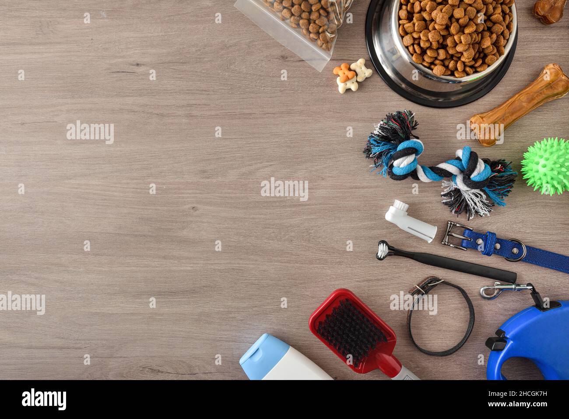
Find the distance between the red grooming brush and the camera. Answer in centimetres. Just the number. 51.8
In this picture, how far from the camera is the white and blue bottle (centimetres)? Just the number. 52.0
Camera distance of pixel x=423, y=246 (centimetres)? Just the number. 53.8
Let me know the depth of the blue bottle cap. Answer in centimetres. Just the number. 52.0
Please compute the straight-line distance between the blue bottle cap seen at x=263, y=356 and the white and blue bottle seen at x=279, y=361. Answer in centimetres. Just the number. 2.1
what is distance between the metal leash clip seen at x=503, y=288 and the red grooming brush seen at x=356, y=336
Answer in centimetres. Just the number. 19.7
